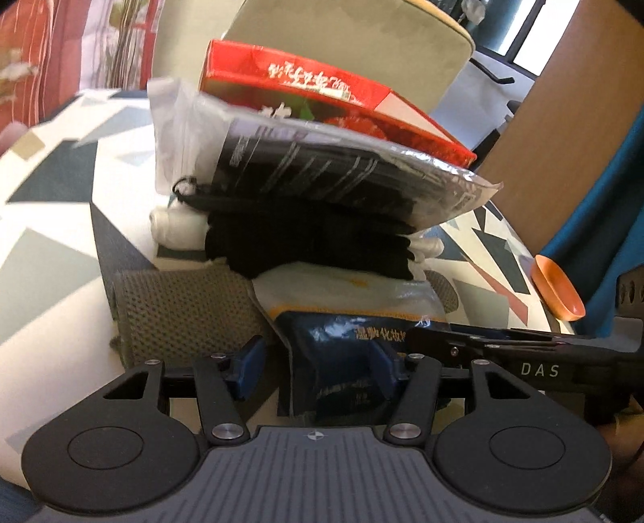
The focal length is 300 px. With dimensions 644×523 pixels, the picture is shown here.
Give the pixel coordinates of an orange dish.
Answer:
(557, 289)

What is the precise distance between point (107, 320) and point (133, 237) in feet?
0.27

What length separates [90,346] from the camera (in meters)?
0.15

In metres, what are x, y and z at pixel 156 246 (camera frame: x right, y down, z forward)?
(-0.131, -0.020, 0.220)

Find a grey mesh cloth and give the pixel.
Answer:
(180,309)

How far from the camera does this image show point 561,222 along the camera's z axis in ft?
1.70

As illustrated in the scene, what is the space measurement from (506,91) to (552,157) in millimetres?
901

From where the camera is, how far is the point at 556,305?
1.267 ft

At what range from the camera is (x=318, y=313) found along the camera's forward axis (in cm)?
17.2

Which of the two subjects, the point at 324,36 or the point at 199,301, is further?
the point at 324,36

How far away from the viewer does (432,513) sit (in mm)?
35

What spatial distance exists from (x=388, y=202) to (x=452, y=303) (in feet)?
0.40

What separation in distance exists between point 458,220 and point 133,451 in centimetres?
52.7

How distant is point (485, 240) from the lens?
0.47m

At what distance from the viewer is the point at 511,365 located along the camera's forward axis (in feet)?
0.41

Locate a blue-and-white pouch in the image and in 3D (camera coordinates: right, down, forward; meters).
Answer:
(347, 322), at (0.017, 0.029, 0.171)

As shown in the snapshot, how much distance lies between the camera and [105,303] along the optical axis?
171 mm

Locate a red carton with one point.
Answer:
(322,88)

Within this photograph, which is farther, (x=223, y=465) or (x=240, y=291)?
(x=240, y=291)

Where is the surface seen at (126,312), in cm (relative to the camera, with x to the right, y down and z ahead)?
(-10.3, 2.2, 13.9)

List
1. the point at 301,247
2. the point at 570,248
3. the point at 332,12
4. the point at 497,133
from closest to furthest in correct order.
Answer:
1. the point at 301,247
2. the point at 332,12
3. the point at 570,248
4. the point at 497,133
